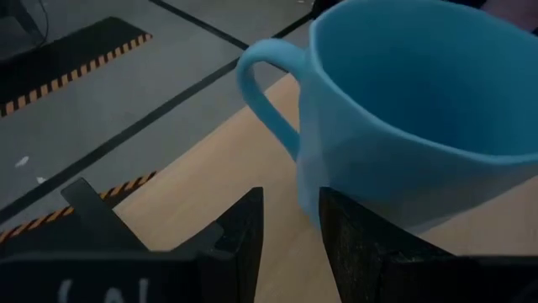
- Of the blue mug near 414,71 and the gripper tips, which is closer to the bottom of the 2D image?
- The gripper tips are nearer the bottom of the 2D image than the blue mug near 414,71.
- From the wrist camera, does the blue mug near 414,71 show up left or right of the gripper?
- Right, that's it.
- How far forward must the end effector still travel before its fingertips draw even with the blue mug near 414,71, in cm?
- Roughly 4.3 centimetres ahead of the tips.
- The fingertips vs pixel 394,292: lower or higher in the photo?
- In the photo, the fingertips appear higher than pixel 394,292.
